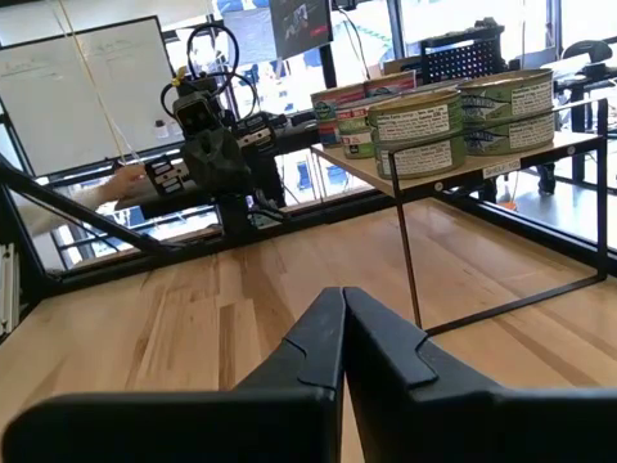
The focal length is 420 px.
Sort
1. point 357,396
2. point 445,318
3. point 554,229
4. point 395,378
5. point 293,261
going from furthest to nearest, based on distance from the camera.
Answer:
point 293,261
point 554,229
point 445,318
point 357,396
point 395,378

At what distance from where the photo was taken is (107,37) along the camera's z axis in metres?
2.913

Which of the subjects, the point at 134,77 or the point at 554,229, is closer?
the point at 554,229

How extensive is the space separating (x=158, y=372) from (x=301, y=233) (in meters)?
0.374

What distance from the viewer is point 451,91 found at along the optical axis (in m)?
0.372

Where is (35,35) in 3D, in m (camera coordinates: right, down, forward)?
(-2.036, -1.460, 3.079)

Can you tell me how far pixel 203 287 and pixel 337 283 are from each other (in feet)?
0.688

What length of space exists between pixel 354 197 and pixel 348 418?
1.775ft

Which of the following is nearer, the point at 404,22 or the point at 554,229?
the point at 554,229

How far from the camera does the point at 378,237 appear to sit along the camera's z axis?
653 millimetres

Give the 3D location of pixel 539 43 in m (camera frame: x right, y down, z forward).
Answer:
(1.744, -1.423, 3.126)

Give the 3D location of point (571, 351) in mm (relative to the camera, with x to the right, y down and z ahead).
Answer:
(213, 97, 335)

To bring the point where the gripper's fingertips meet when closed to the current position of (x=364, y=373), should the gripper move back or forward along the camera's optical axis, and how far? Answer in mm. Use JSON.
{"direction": "back", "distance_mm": 28}

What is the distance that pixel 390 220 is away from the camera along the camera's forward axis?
711mm

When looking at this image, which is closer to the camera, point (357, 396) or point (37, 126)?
point (357, 396)

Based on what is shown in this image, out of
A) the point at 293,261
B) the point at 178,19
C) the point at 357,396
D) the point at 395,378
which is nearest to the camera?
the point at 395,378

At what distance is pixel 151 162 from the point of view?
1.875ft

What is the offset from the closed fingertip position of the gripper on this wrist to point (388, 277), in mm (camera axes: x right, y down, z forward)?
(90, 38, 413)

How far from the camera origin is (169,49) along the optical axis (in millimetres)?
3113

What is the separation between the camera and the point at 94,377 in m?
0.452

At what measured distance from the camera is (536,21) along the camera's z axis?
10.120 ft

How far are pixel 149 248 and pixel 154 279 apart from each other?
2.85 inches

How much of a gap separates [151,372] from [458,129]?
15.27 inches

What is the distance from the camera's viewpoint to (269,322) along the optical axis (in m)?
0.483

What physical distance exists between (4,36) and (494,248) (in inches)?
151.24

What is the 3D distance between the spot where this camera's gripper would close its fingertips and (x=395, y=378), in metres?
0.046

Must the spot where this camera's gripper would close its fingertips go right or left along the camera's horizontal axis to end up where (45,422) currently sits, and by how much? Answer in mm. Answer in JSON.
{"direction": "left", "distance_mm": 33}
